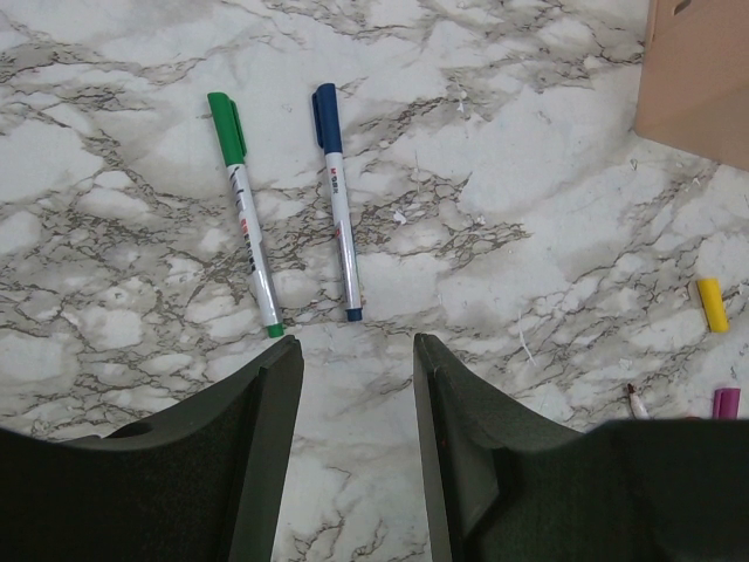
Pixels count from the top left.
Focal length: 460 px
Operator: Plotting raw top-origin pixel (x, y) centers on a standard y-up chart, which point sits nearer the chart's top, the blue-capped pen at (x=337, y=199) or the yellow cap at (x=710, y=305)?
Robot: the yellow cap
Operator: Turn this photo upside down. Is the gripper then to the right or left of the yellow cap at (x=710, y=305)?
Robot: right
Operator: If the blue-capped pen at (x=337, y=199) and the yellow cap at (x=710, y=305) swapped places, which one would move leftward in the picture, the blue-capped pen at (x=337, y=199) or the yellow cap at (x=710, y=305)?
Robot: the yellow cap
